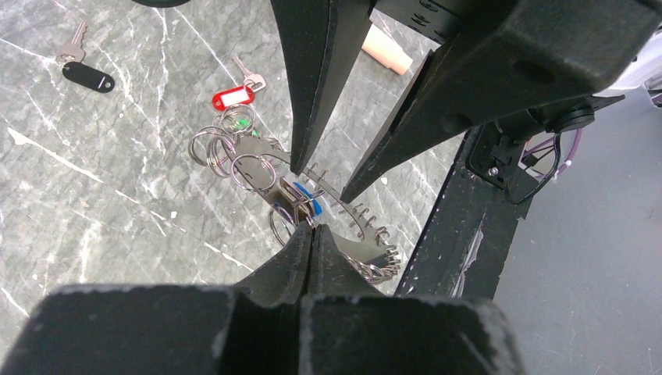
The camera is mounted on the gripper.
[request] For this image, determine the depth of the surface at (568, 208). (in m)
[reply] 0.487 meters
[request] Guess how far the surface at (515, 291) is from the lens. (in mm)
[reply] 432 millimeters
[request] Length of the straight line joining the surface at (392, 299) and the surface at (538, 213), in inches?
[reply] 20.6 inches
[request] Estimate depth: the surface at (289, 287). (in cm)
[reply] 7.8 centimeters
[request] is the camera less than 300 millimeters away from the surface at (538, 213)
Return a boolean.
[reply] false
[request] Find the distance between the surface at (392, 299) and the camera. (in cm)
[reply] 3.4 centimeters
